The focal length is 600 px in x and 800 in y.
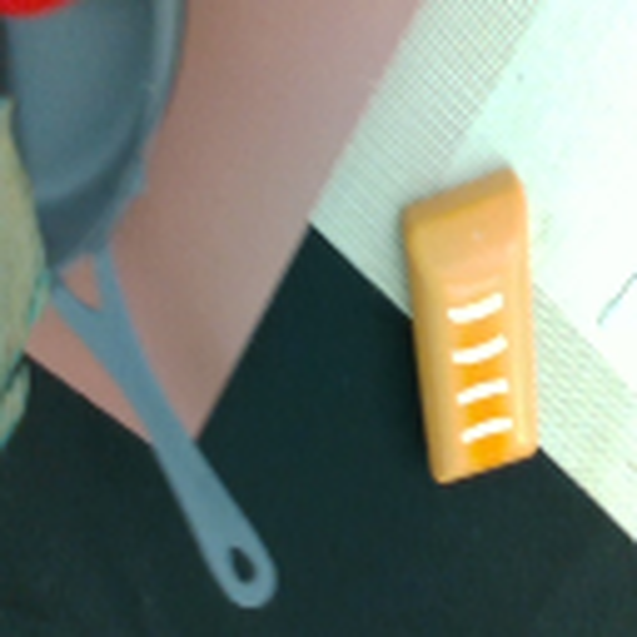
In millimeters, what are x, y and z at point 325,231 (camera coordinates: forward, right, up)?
(262, 4, 30)

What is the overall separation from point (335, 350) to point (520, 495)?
0.116m

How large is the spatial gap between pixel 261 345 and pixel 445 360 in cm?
8.3

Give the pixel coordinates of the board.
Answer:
(276, 151)

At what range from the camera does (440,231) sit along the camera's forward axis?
0.247 metres

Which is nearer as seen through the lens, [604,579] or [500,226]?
[500,226]

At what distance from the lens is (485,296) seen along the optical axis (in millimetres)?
247

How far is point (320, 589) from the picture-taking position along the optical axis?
323 millimetres

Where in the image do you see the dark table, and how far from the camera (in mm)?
(375, 534), 315 mm

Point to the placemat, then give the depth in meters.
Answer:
(534, 126), 0.254 meters

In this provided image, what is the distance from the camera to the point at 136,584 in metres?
0.314

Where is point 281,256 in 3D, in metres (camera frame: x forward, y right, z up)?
(0.239, -0.014, 0.020)

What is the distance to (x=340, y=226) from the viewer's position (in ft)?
0.860

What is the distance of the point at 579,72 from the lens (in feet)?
0.815

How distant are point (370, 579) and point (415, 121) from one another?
0.593ft

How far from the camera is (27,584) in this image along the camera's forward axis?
309mm

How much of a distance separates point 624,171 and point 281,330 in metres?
0.158

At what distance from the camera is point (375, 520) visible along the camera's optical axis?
0.312 meters

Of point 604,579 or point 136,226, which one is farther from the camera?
point 604,579

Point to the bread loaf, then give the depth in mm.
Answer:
(475, 325), 250 mm
